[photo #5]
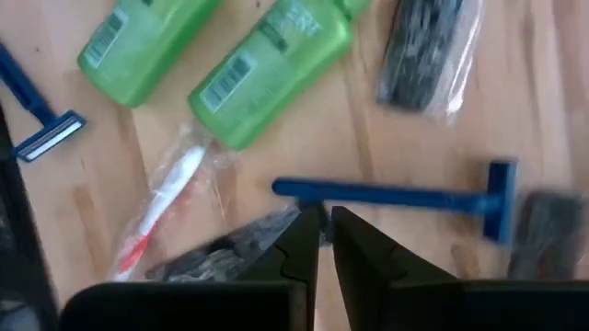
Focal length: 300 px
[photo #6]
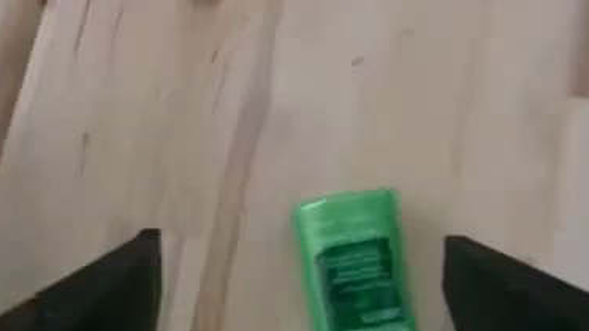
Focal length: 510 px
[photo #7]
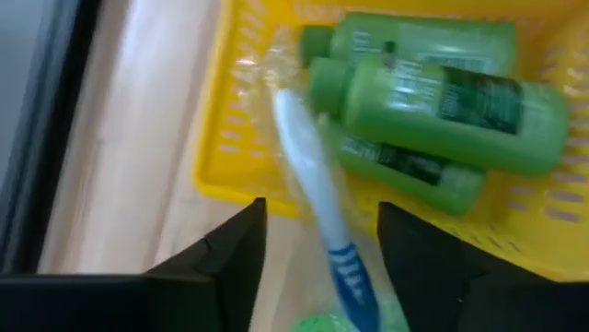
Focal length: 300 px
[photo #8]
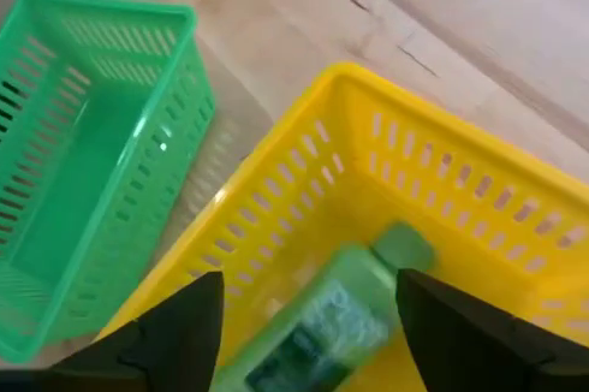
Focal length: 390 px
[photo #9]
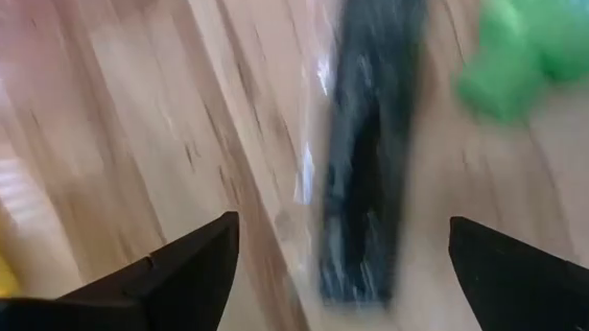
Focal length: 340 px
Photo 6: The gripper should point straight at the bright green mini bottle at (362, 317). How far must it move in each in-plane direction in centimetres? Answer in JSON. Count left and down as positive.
{"left_cm": -2.7, "down_cm": 5.1}
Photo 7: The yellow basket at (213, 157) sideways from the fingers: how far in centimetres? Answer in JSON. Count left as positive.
{"left_cm": 4.7}
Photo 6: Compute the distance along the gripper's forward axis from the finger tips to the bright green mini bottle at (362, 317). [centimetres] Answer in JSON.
{"result_cm": 5.4}
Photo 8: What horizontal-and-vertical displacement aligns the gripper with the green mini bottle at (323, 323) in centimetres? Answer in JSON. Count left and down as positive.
{"left_cm": -0.4, "down_cm": 2.1}
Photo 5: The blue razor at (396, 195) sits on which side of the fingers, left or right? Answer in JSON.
{"result": "right"}
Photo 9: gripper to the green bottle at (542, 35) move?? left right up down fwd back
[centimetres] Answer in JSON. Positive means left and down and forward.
{"left_cm": -4.7, "down_cm": -6.1, "forward_cm": -0.5}
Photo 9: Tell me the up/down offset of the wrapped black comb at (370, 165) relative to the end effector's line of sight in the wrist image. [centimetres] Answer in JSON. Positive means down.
{"down_cm": -2.1}
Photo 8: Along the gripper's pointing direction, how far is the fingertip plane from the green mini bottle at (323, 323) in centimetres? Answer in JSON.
{"result_cm": 1.0}
